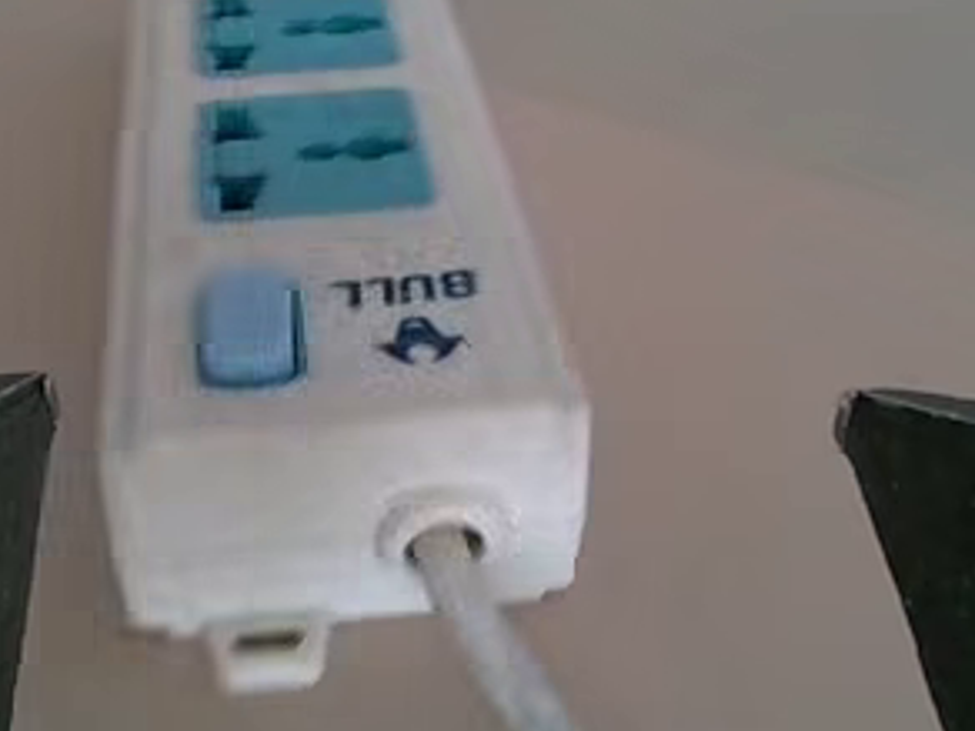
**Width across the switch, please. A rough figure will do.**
13 mm

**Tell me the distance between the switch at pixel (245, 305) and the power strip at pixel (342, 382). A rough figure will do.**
17 mm

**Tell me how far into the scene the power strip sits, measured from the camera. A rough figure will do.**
160 mm

